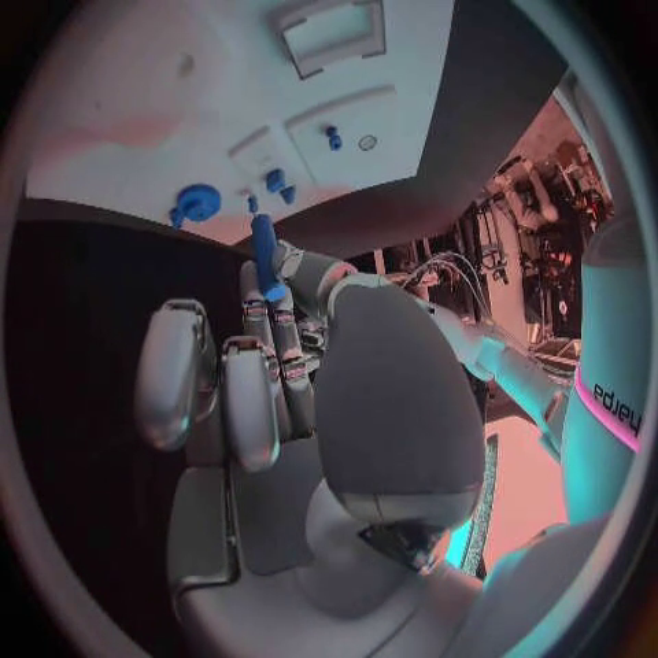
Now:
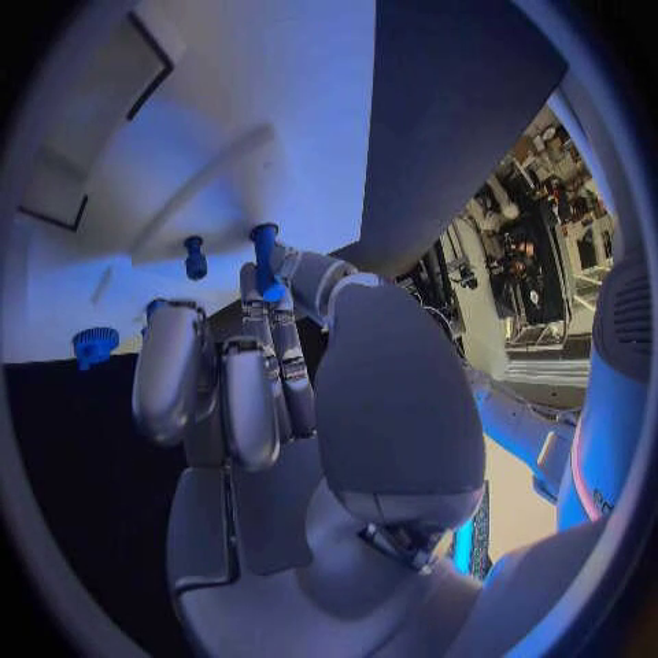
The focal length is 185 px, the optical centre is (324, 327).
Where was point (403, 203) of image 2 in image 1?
[447, 157]
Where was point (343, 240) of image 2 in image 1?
[404, 174]
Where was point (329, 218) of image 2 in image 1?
[401, 152]
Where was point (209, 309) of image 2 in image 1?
[296, 205]
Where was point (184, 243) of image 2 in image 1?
[324, 132]
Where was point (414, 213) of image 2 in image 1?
[454, 167]
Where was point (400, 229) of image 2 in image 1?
[444, 180]
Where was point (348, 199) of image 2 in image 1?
[415, 142]
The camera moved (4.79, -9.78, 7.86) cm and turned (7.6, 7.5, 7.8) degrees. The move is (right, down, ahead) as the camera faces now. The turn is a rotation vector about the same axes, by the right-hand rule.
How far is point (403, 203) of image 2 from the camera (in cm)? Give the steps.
Match in image 1: (447, 157)
Lens distortion: too large to triangulate
Depth by eye ≈ 17.4 cm
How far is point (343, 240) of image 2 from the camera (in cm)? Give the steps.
Match in image 1: (404, 174)
Lens distortion: too large to triangulate
Depth by eye ≈ 20.7 cm
